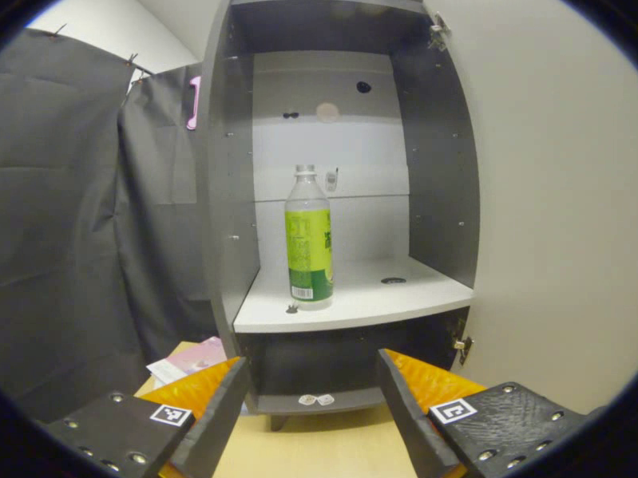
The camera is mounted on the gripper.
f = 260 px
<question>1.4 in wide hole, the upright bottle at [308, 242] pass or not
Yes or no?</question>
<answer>no</answer>
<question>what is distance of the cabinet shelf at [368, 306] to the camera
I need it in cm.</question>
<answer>That's 35.1 cm.</answer>
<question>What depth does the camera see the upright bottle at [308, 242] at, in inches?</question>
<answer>12.9 in.</answer>
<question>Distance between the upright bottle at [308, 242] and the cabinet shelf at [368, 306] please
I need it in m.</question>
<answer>roughly 0.143 m</answer>
